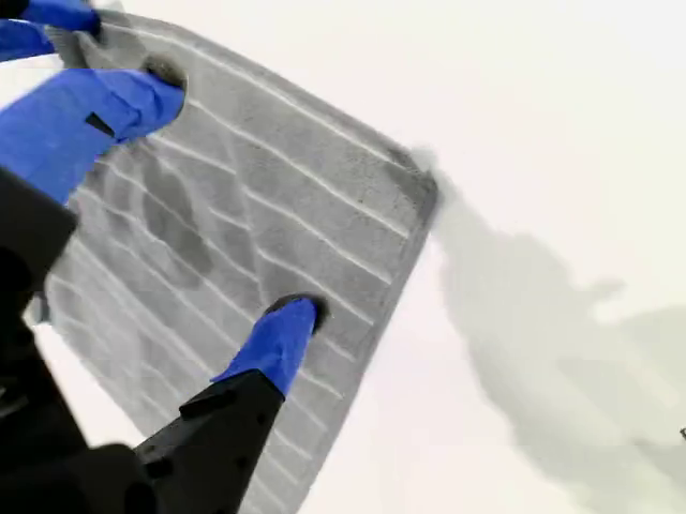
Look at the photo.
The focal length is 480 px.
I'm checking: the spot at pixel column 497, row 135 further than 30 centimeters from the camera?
No

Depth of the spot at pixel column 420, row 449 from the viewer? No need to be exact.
23 centimeters

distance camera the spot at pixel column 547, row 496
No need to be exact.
20 centimeters

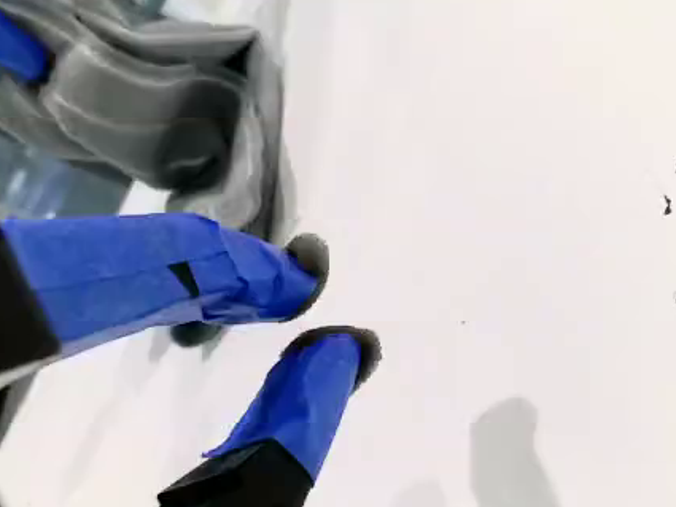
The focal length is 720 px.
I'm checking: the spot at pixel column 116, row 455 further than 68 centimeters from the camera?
No

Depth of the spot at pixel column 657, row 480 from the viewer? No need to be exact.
12 centimeters

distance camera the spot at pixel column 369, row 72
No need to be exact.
29 centimeters

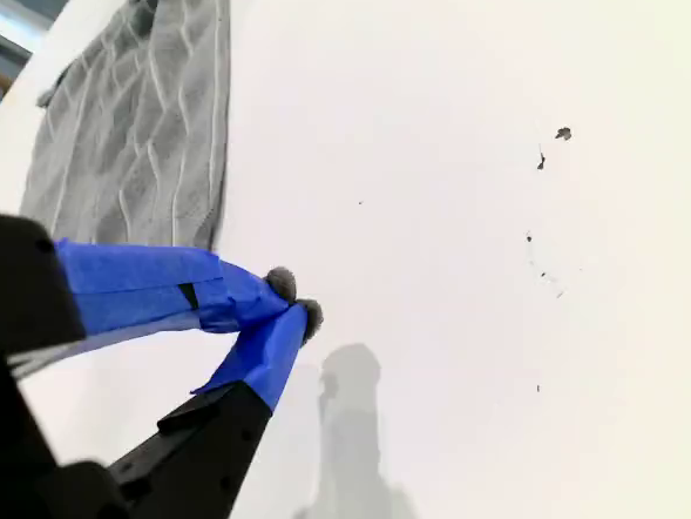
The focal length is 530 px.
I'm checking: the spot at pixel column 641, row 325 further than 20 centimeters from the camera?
No

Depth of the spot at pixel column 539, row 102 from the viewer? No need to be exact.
14 centimeters

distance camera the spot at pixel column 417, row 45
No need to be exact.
18 centimeters

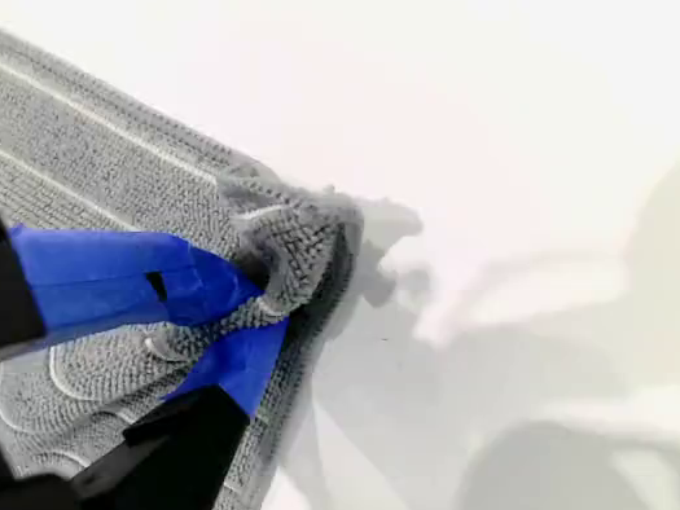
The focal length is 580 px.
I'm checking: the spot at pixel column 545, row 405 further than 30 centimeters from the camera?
No

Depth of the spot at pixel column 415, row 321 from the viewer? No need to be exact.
14 centimeters

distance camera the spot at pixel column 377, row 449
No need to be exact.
14 centimeters

